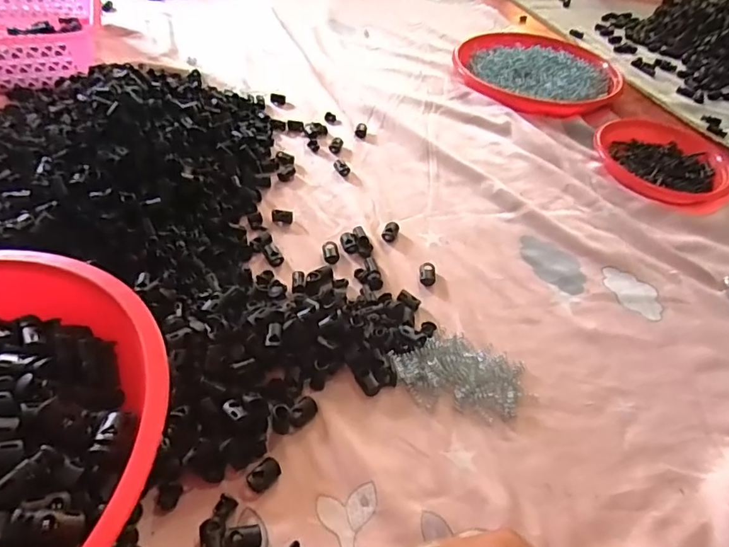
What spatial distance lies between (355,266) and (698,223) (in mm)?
405

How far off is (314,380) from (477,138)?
0.408m

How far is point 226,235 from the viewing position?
455 millimetres

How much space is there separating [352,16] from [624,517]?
90.0 centimetres

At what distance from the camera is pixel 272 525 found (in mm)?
300

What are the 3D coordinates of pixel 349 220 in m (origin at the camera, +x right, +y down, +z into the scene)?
(-0.014, -0.053, 0.499)

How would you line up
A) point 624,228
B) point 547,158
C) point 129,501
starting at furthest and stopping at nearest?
point 547,158
point 624,228
point 129,501

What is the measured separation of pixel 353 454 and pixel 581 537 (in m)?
0.151

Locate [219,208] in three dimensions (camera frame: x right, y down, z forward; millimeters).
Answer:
(-134, -61, 474)

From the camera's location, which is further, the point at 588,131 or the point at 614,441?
the point at 588,131

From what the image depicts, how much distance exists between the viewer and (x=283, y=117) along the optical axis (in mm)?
628

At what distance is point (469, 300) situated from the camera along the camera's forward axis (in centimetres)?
43.1

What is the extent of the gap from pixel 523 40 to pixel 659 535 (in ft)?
2.557

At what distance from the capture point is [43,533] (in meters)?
0.224

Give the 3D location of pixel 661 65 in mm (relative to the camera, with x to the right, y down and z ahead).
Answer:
(533, -372, 850)

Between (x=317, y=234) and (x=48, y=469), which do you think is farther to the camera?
(x=317, y=234)

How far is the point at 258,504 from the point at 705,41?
1.116 m

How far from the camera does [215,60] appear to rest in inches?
29.45

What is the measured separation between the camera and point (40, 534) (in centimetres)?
22.3

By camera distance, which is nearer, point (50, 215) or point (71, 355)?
point (71, 355)

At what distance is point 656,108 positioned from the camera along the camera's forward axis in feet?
2.442

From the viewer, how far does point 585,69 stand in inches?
29.91

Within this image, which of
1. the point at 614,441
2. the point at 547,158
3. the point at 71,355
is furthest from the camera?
the point at 547,158
